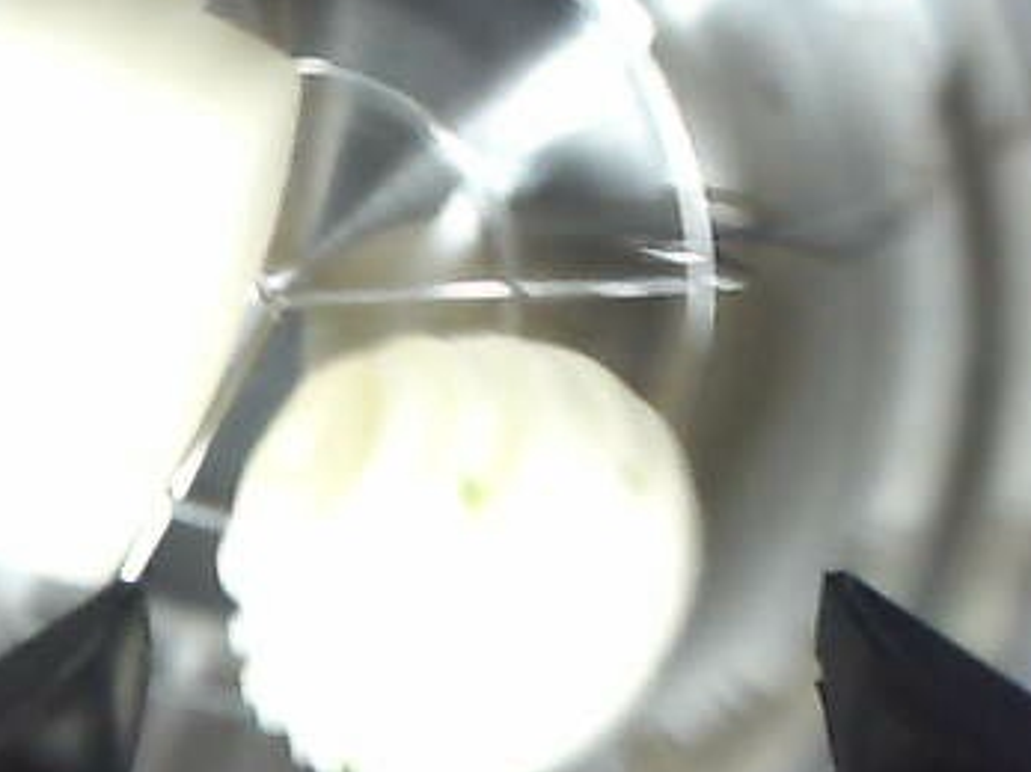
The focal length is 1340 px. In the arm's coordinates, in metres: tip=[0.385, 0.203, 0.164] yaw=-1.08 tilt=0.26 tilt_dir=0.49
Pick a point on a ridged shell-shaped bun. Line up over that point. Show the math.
Ridged shell-shaped bun: at (464, 568)
Where the gripper would land: (490, 576)
Gap right in the picture ≈ -0.002 m
Gap up in the picture ≈ 0.001 m
Picture right, in the arm's axes = (cos(yaw), sin(yaw)) = (cos(-1.08), sin(-1.08)) = (0.471, -0.882)
Picture up, in the arm's axes = (-sin(yaw), cos(yaw)) = (0.882, 0.471)
Move = gap right * picture right + gap up * picture up = -0.002 * (0.471, -0.882) + 0.001 * (0.882, 0.471) = (0.000, 0.002) m
New position = tip + move = (0.385, 0.203) + (0.000, 0.002) = (0.385, 0.205) m
Distance to move = sqrt(0.000^2 + 0.002^2) = 0.002 m
Lined up already (within 0.02 m)? 0.002 < 0.02, so yes
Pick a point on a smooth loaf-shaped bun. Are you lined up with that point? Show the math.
Smooth loaf-shaped bun: at (43, 307)
Where the gripper would land: (490, 576)
Gap right in the picture ≈ -0.044 m
Gap up in the picture ≈ 0.028 m
Picture right, in the arm's axes = (cos(yaw), sin(yaw)) = (cos(-1.08), sin(-1.08)) = (0.471, -0.882)
Picture up, in the arm's axes = (-sin(yaw), cos(yaw)) = (0.882, 0.471)
Move = gap right * picture right + gap up * picture up = -0.044 * (0.471, -0.882) + 0.028 * (0.882, 0.471) = (0.004, 0.052) m
New position = tip + move = (0.385, 0.203) + (0.004, 0.052) = (0.389, 0.255) m
Distance to move = sqrt(0.004^2 + 0.052^2) = 0.052 m
Lined up (within 0.02 m)? 0.052 >= 0.02, so no
